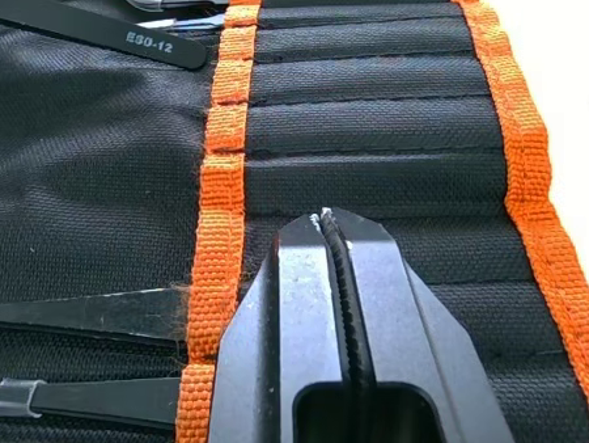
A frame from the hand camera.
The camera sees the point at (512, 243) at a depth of 0.113 m.
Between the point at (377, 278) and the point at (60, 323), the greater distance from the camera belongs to the point at (60, 323).
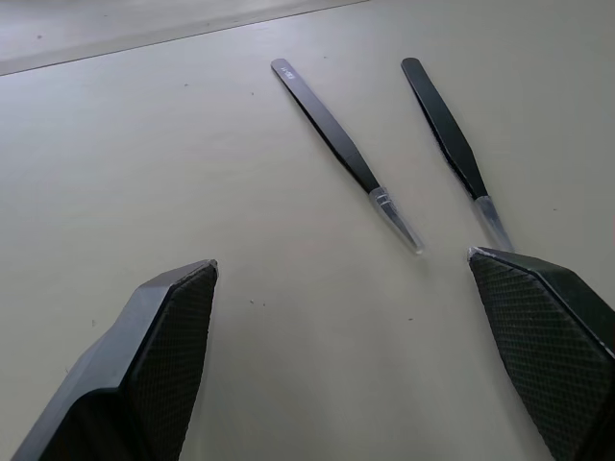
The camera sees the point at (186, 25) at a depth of 0.180 m.
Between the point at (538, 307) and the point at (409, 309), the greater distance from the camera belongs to the point at (409, 309).
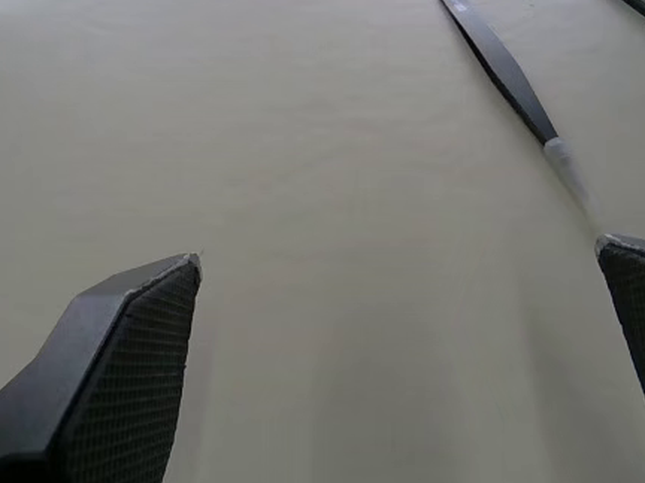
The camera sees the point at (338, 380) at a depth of 0.123 m.
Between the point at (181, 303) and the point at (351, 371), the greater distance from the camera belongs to the point at (351, 371).
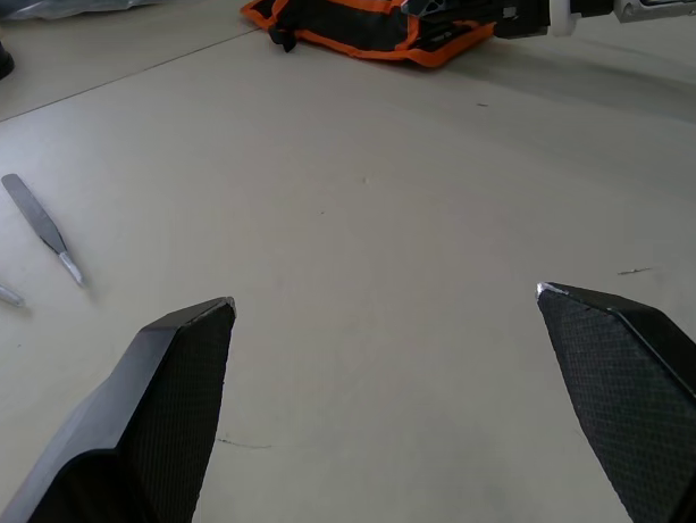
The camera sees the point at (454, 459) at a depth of 0.138 m.
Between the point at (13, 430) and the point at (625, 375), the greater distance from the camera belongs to the point at (13, 430).
